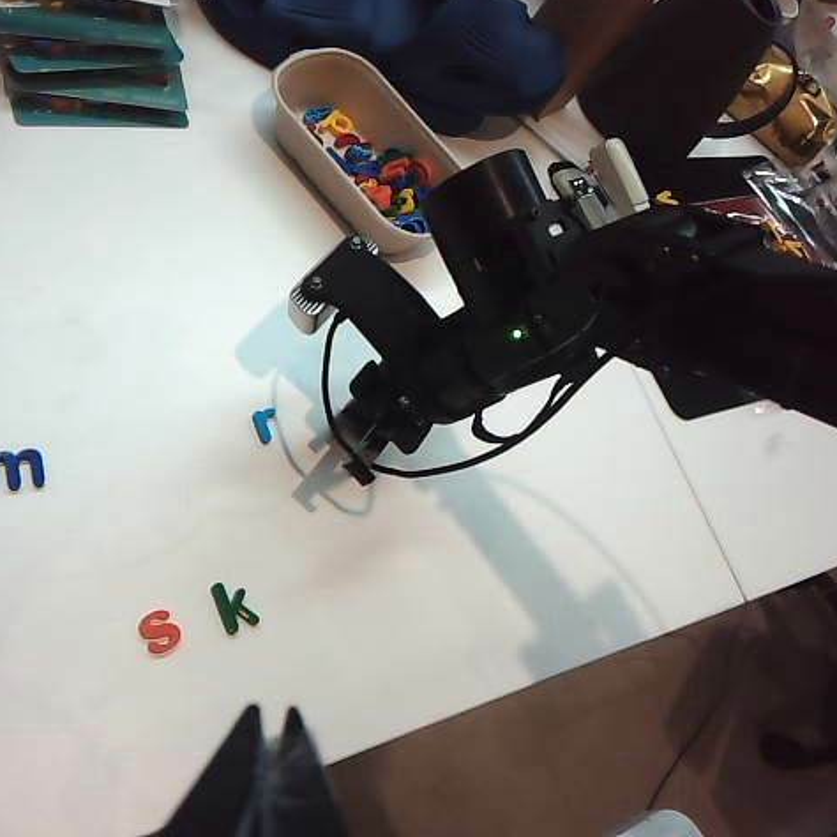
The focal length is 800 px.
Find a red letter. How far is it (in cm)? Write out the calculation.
Pixel: (159, 633)
Edge pixels: (149, 614), (170, 651)
Size in pixels = √((170 - 149)² + (651 - 614)²) = 43 px
True size ≈ 2.4 cm
Distance from the camera = focal length × true size / size in pixels = 800 × 2.4 / 43 = 44.7 cm
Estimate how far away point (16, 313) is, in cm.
51.4
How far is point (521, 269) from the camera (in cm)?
39.1
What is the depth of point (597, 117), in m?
0.854
